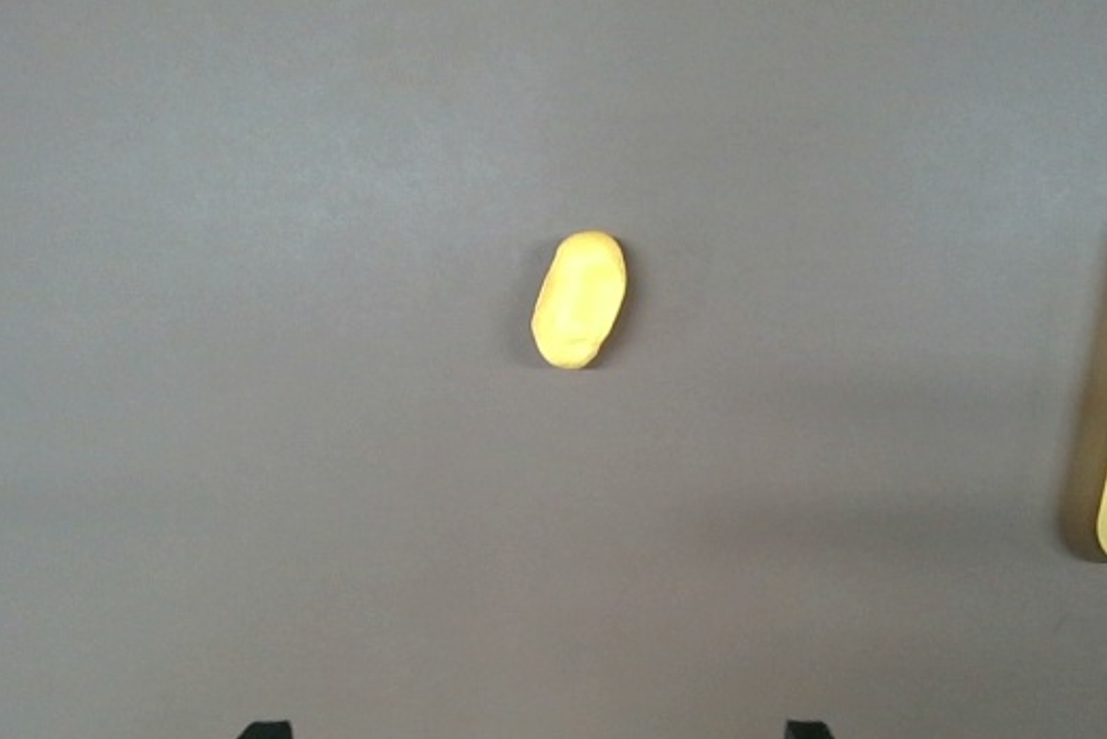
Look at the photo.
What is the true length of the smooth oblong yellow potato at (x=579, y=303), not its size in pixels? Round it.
Maybe 0.09 m.
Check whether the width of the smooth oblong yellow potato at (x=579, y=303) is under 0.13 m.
Yes.
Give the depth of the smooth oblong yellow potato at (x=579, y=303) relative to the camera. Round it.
The camera is 0.54 m from the smooth oblong yellow potato at (x=579, y=303).
